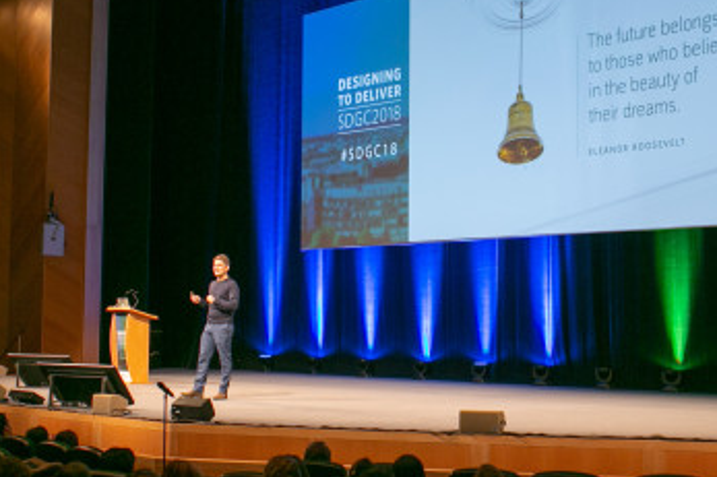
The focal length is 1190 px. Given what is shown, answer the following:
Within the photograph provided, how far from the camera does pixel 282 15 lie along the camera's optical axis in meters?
16.5

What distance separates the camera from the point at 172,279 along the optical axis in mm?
17807

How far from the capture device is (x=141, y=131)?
17120 mm

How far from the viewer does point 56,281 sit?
16.1 m

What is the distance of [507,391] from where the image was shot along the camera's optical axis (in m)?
12.5

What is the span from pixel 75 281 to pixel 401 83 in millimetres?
5283

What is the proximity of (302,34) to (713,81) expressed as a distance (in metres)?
6.60

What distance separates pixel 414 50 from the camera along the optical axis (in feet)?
46.5

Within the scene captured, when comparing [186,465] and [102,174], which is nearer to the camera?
[186,465]

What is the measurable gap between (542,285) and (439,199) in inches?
61.2

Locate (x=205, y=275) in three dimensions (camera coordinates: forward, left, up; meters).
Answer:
(17.36, 2.21, -0.54)

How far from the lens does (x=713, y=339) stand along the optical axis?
39.0 ft

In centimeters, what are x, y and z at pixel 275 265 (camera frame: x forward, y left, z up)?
(1650, 114, -37)

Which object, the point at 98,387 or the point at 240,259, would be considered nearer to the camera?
the point at 98,387

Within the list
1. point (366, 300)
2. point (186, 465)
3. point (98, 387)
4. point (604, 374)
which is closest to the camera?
point (186, 465)

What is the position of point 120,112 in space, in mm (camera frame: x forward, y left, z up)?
(16942, 3352, 1782)

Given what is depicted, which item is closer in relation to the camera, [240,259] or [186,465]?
[186,465]

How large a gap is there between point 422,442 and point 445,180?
6.14m

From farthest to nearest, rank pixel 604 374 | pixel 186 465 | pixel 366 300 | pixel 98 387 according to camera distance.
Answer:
pixel 366 300, pixel 604 374, pixel 98 387, pixel 186 465

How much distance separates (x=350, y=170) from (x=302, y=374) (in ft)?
9.72

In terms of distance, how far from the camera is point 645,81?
11.7 metres

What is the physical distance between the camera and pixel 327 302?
52.4 feet

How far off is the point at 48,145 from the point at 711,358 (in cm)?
916
